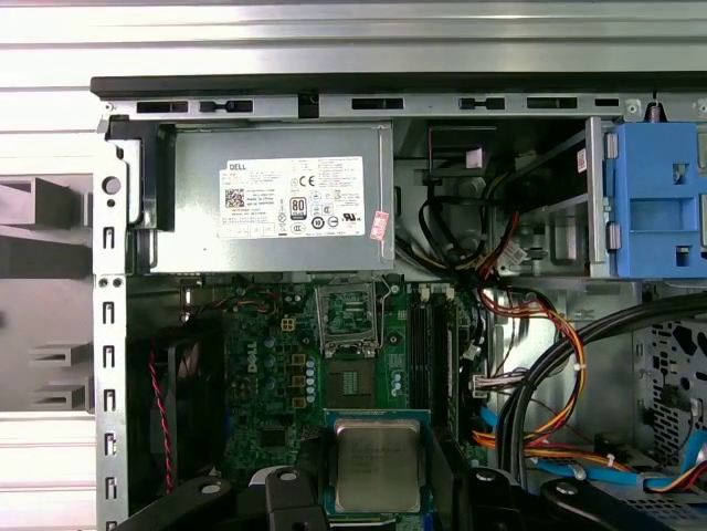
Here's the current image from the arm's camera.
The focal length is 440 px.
[request] closer one? the power supply located at <277, 199> / the socket located at <351, 383>
[reply] power supply
[request] Looking at this photo, what's the depth of the cpu located at <377, 466>, in inches? A rough figure will do.
[reply] 6
[request] Guess how far the surface at <204, 191> is from the lens. Report lengths in inches. A rough figure will do.
[reply] 9
[request] how far away is the cpu located at <377, 466> from the power supply located at <277, 199>
Report lengths in inches. A rough figure will do.
[reply] 6
[request] What's the z-distance of the surface at <450, 110> from the camera, in inches? A rough figure will do.
[reply] 9
[request] Quick one: depth of the surface at <138, 420>, in inches? A rough figure will do.
[reply] 9
